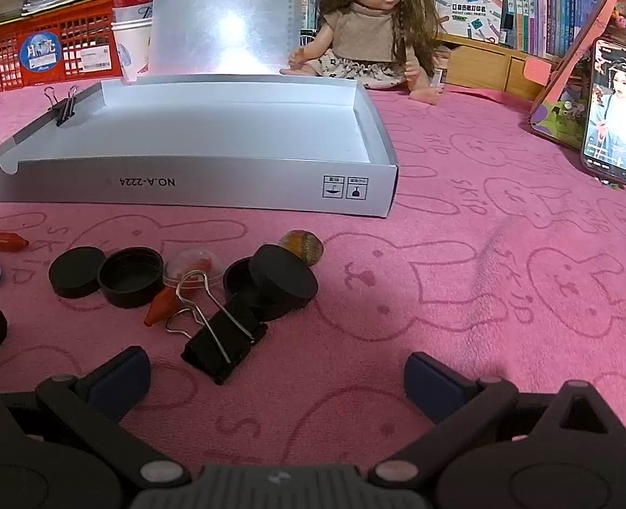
The distance from the camera to the spot at pixel x=606, y=219 is 297 mm.
The depth at the spot at pixel x=557, y=106 is 428 mm.
The spot at pixel x=66, y=236 and the spot at pixel x=63, y=61 differ in depth, and the closer of them is the spot at pixel x=66, y=236.
In this image, the depth of the spot at pixel x=525, y=346 is roughly 177 mm.
